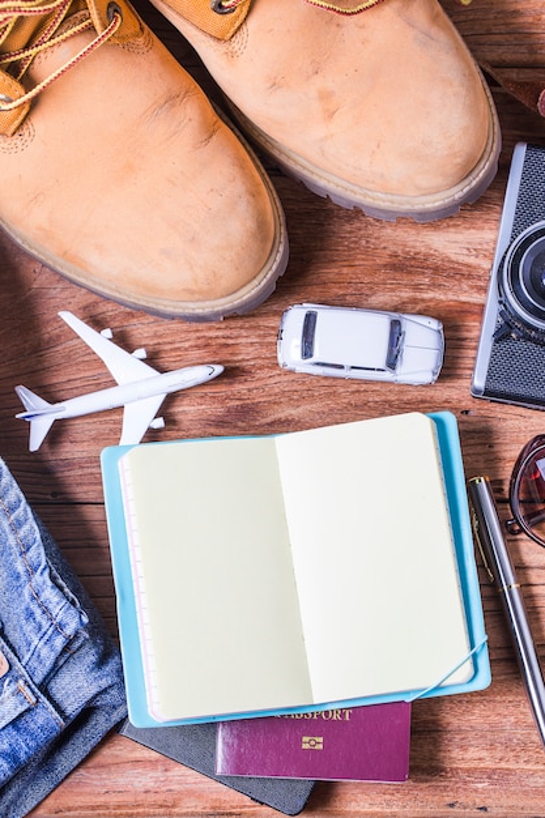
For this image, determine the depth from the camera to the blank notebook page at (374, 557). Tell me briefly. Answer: Approximately 61.5 centimetres.
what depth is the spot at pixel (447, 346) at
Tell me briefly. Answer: The spot at pixel (447, 346) sits about 64.8 centimetres away.
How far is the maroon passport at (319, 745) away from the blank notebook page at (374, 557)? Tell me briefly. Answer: Roughly 8.9 centimetres in a straight line.
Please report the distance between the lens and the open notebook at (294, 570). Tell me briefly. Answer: Looks like 62.1 centimetres.
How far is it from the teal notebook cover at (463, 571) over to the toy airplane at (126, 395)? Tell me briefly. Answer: About 17.5 centimetres apart.
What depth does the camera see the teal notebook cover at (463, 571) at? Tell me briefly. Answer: Maybe 62.0 centimetres.
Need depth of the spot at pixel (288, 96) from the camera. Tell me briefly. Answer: That's 59.9 centimetres.
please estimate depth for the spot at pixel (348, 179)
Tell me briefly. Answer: About 61.6 centimetres from the camera.
